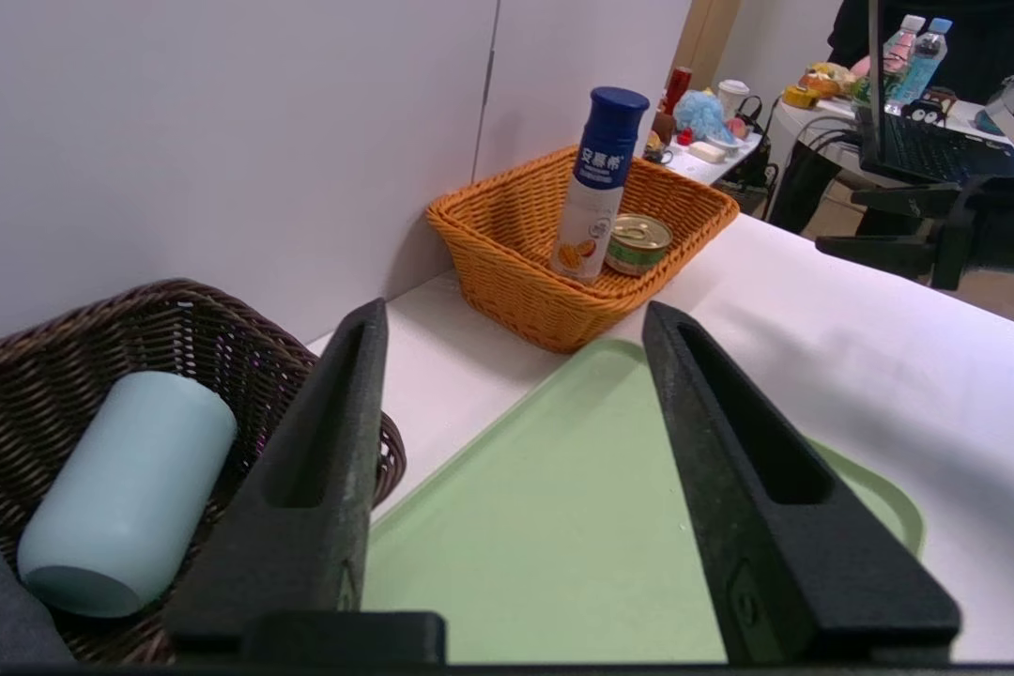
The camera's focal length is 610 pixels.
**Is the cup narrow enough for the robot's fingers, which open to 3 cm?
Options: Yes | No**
No

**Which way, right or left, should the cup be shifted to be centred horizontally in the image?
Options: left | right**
right

